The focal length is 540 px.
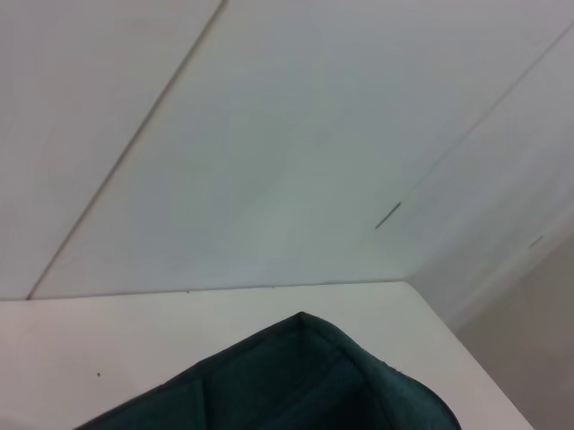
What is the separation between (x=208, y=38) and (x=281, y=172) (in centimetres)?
15.8

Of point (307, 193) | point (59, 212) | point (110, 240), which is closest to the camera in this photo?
point (59, 212)

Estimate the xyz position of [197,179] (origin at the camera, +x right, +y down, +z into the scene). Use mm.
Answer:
(-59, -27, 387)

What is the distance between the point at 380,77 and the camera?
41.1cm

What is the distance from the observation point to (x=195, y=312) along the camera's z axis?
49.5 cm

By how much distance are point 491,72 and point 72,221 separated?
1.246 feet

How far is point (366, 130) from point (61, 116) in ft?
0.832

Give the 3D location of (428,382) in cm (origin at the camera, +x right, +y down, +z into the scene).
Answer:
(18.1, 20.5, 68.1)

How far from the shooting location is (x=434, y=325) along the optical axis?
0.828 metres

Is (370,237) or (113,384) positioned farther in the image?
(370,237)

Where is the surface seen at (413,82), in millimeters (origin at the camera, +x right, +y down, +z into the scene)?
(105, -108, 440)

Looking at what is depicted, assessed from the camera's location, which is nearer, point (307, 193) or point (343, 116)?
point (343, 116)

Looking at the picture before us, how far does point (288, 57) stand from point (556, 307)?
1354 millimetres

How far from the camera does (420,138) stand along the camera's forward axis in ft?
1.716

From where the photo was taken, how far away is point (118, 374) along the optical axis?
0.392m

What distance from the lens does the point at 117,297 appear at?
1.464 feet

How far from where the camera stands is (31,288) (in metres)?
0.381

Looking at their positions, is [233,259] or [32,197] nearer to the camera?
[32,197]

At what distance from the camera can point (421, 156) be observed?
1.819 feet

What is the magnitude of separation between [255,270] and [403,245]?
0.271 m

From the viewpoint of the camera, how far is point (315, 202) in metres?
0.509

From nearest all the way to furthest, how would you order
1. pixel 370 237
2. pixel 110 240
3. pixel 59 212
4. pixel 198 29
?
pixel 198 29, pixel 59 212, pixel 110 240, pixel 370 237

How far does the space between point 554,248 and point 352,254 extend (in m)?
0.974
